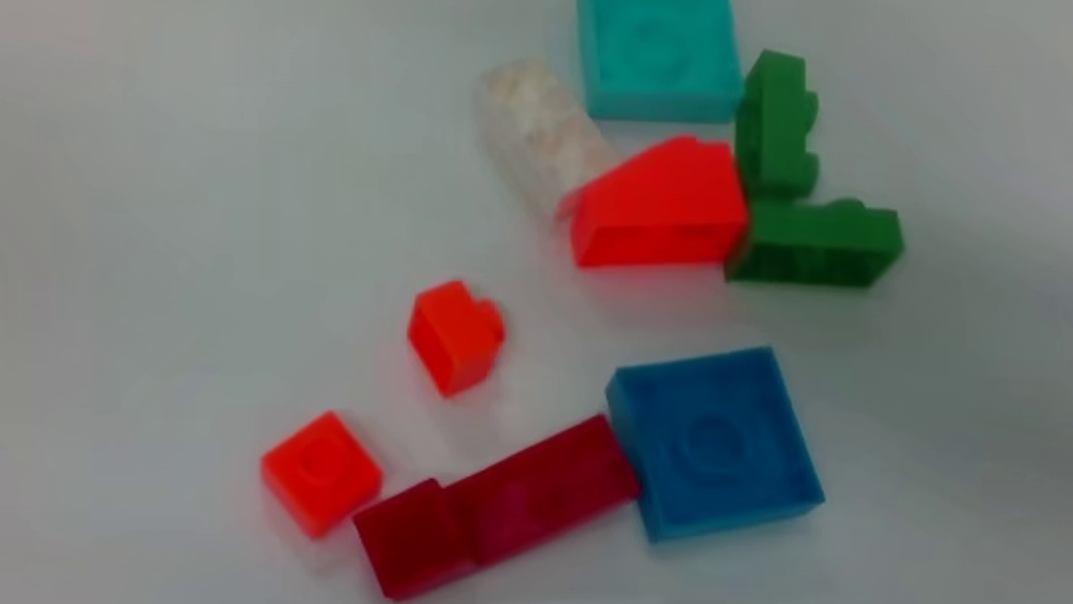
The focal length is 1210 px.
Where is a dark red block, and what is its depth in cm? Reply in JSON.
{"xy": [517, 505], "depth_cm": 21.0}
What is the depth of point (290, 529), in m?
0.21
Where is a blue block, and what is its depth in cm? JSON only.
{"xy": [707, 425], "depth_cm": 22.0}
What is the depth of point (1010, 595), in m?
0.23
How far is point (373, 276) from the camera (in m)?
0.23
